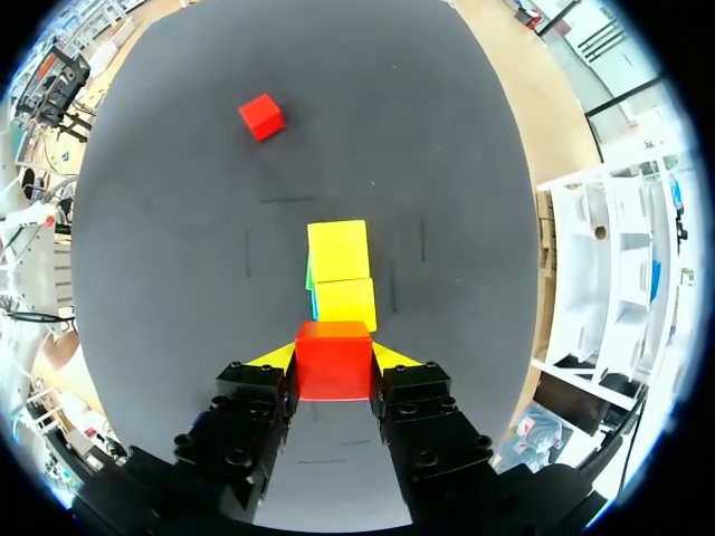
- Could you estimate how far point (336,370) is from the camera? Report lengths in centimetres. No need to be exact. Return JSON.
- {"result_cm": 9}
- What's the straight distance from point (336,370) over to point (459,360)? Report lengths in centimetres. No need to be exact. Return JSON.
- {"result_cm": 20}
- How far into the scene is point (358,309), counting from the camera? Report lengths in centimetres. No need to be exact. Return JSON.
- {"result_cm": 12}
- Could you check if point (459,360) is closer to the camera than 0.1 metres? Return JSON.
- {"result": false}
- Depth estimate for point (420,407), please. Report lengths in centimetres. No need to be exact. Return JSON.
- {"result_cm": 7}
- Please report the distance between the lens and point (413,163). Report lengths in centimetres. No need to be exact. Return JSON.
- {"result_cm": 22}
